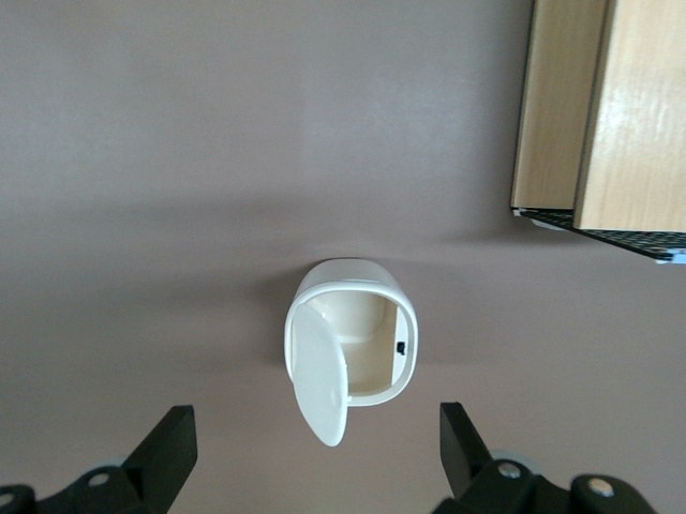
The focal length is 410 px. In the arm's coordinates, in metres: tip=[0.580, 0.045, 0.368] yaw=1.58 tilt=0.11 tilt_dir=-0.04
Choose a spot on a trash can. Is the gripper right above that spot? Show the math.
Trash can: pixel (371, 321)
Where the gripper would land: (342, 230)
Gap right in the picture ~ 0.035 m
Gap up in the picture ~ -0.118 m
Picture right, in the arm's axes = (cos(yaw), sin(yaw)) = (cos(1.58), sin(1.58)) = (-0.009, 1.000)
Picture up, in the arm's axes = (-sin(yaw), cos(yaw)) = (-1.000, -0.009)
Move = gap right * picture right + gap up * picture up = 0.035 * (-0.009, 1.000) + (-0.118) * (-1.000, -0.009) = (0.118, 0.036) m
Target = tip + move = (0.580, 0.045) + (0.118, 0.036) = (0.698, 0.081) m
Distance to move = sqrt(0.118**2 + 0.036**2) = 0.123 m
Lined up (within 0.02 m)? 0.123 >= 0.02, so no
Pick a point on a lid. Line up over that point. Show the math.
Lid: pixel (319, 380)
Where the gripper would land: (342, 230)
Gap right in the picture ~ -0.020 m
Gap up in the picture ~ -0.114 m
Picture right, in the arm's axes = (cos(yaw), sin(yaw)) = (cos(1.58), sin(1.58)) = (-0.009, 1.000)
Picture up, in the arm's axes = (-sin(yaw), cos(yaw)) = (-1.000, -0.009)
Move = gap right * picture right + gap up * picture up = -0.020 * (-0.009, 1.000) + (-0.114) * (-1.000, -0.009) = (0.114, -0.019) m
Target = tip + move = (0.580, 0.045) + (0.114, -0.019) = (0.694, 0.026) m
Distance to move = sqrt(0.114**2 + (-0.019)**2) = 0.116 m
Lined up already (within 0.02 m)? 0.116 >= 0.02, so no
